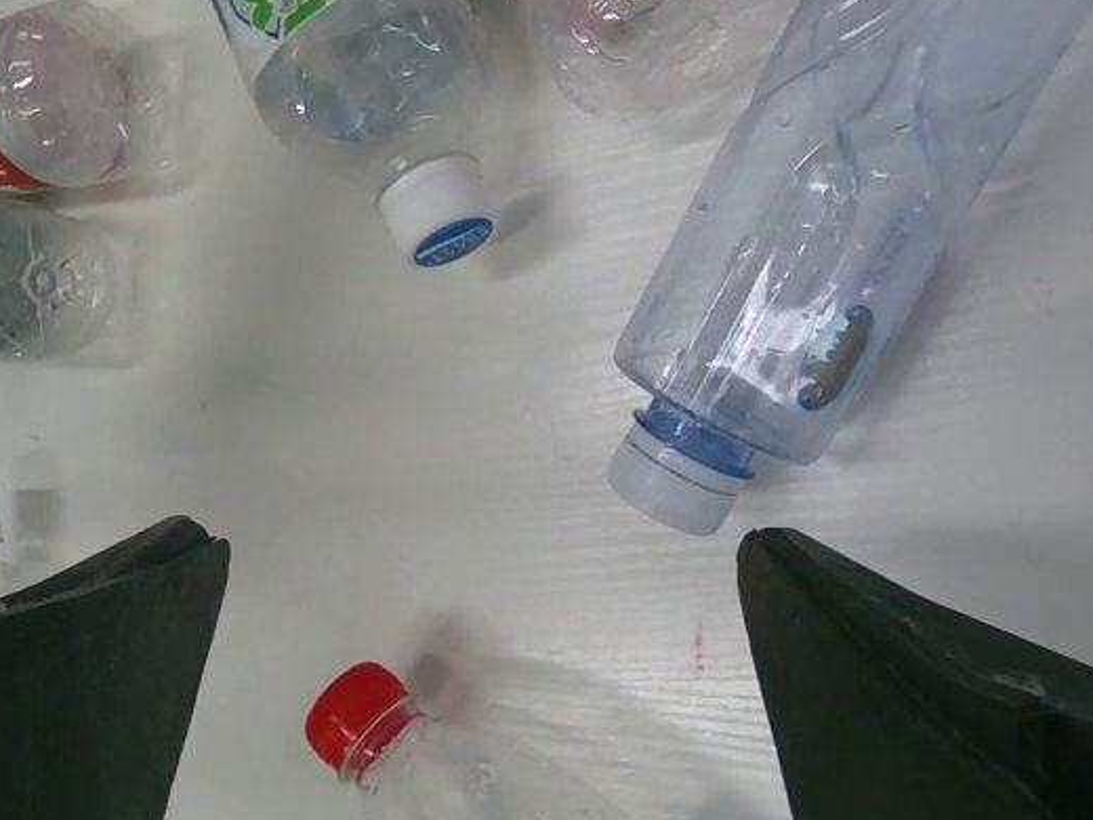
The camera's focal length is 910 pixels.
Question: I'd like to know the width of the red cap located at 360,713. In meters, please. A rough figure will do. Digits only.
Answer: 0.03

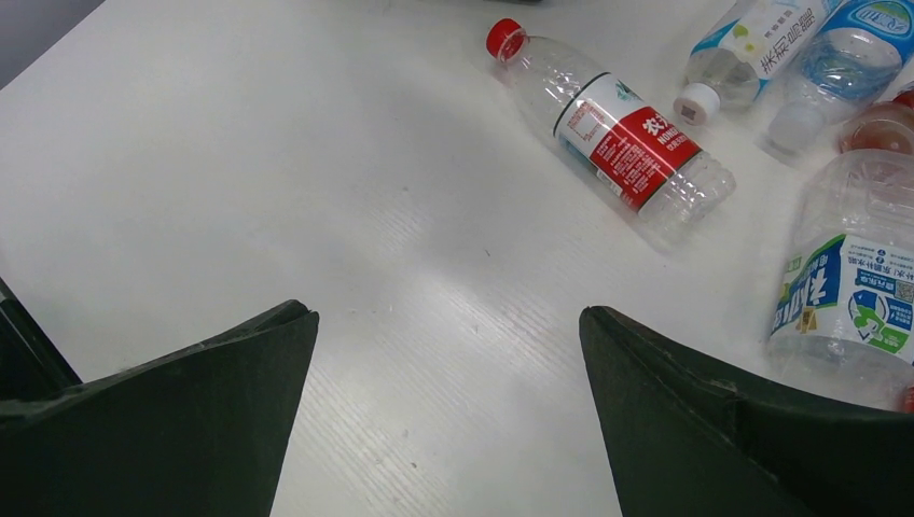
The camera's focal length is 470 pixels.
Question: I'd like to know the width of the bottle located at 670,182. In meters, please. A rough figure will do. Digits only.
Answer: 0.06

